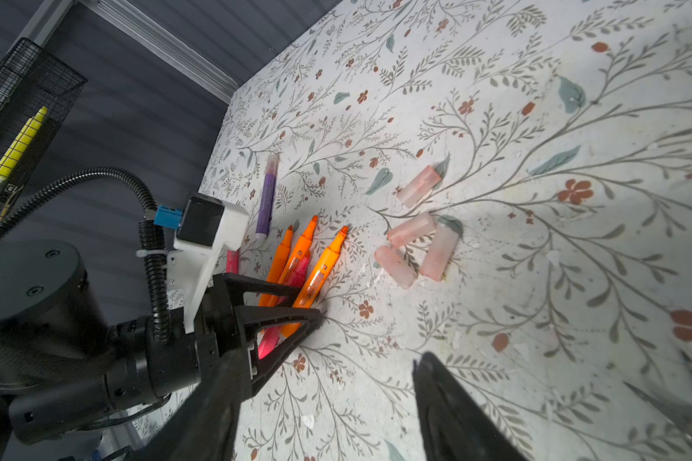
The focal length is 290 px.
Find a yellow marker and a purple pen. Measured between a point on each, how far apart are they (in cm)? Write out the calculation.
Yellow marker: at (4, 168), depth ≈ 41.2 cm
Purple pen: at (263, 225), depth ≈ 39.5 cm
Gap across the image ≈ 38.5 cm
Depth gap = 41.2 - 39.5 = 1.7 cm
Total distance = √(gap across the image² + depth gap²) = √(38.5² + 1.7²) = 38.5 cm
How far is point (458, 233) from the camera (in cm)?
20.8
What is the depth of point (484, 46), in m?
0.252
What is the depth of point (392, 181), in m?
0.272
